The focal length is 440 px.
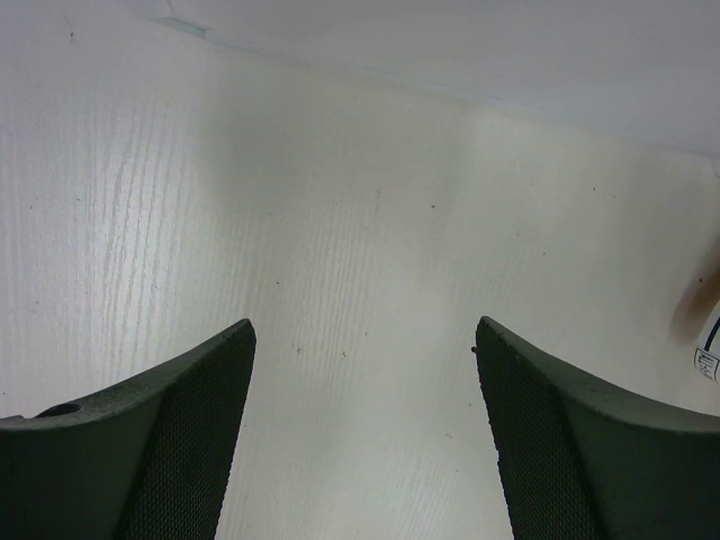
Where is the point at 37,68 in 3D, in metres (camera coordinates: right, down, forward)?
(-0.147, -0.091, 0.195)

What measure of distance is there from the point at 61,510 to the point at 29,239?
0.670ft

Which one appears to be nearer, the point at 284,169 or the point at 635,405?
the point at 635,405

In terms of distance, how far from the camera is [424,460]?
13.61 inches

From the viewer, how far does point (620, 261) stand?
1.115 feet

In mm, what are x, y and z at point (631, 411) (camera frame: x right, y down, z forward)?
(44, 23, 72)

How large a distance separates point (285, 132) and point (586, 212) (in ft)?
0.717

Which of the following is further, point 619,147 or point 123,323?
point 619,147

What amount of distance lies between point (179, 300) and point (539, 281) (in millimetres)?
244

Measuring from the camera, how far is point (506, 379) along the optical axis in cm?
11.5

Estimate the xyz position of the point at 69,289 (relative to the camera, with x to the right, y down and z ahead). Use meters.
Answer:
(-0.155, 0.009, 0.228)

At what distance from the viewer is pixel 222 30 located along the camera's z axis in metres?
0.211

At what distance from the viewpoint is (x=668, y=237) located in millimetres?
348

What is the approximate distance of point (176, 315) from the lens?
0.250 meters

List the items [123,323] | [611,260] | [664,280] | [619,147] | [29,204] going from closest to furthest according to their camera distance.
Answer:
[29,204]
[123,323]
[619,147]
[611,260]
[664,280]

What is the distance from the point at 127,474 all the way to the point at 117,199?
0.187 meters

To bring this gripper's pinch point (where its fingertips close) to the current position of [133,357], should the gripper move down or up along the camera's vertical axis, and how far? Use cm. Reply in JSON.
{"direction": "down", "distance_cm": 3.0}

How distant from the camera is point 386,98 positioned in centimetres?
24.6

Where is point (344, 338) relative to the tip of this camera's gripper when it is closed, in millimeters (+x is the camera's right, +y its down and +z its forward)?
(-12, 24, 138)

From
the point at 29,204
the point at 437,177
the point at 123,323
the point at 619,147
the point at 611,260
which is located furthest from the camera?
the point at 611,260

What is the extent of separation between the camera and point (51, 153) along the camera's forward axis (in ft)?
0.678

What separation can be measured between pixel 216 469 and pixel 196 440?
0.057ft

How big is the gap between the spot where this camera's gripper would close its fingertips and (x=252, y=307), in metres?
0.131

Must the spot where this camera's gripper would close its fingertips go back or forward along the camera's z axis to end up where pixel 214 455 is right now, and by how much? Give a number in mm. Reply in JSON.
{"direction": "back", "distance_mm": 39}

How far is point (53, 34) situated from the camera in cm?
19.3

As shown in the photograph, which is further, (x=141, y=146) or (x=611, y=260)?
(x=611, y=260)

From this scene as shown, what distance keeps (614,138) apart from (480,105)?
10.9cm
